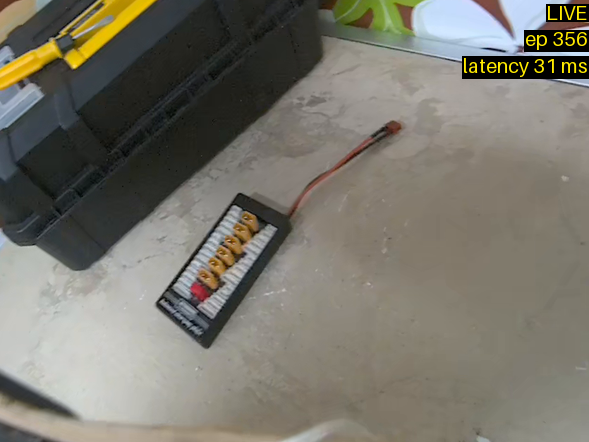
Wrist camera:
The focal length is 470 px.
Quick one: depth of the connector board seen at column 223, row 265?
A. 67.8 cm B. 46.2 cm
B
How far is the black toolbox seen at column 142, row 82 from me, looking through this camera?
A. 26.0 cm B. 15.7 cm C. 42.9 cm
C
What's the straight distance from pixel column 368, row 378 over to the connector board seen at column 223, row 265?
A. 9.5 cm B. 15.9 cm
B
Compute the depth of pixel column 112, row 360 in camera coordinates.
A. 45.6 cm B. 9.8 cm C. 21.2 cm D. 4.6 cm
A
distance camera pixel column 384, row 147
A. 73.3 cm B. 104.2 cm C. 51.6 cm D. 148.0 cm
C
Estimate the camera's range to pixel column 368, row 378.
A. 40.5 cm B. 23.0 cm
A
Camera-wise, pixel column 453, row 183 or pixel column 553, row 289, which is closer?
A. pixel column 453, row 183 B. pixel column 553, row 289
B
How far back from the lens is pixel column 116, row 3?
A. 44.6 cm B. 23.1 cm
A
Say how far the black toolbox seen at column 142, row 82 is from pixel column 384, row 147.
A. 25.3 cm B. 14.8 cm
A
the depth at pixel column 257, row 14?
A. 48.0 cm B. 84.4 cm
A
